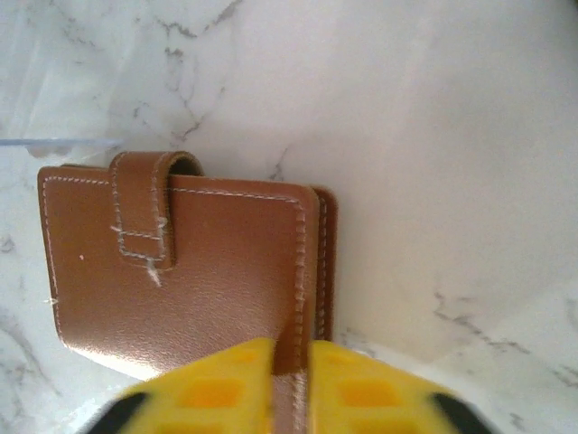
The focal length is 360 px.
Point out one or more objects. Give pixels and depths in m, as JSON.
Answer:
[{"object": "card holder", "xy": [181, 262], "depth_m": 0.100}]

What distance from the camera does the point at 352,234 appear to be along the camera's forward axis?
9.7 centimetres

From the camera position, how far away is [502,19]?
0.240 feet

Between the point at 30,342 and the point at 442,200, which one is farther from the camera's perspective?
the point at 30,342

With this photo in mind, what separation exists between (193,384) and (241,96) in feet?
0.246

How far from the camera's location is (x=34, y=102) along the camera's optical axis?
0.456 ft

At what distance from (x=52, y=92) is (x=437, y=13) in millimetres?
134

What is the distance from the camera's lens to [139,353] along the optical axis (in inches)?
4.55

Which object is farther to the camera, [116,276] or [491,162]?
[116,276]

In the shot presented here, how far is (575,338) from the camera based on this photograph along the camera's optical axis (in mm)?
80

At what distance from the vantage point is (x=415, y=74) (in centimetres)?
8.2

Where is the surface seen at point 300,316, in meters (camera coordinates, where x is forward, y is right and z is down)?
(0.088, 0.003, 0.024)

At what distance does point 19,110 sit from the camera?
144 mm

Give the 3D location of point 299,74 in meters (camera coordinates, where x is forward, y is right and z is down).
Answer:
(0.093, 0.003, -0.038)

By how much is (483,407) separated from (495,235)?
4.6 cm

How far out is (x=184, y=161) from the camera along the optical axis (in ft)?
0.337

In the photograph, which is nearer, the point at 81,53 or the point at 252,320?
the point at 252,320

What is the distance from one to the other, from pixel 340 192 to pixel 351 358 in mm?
42
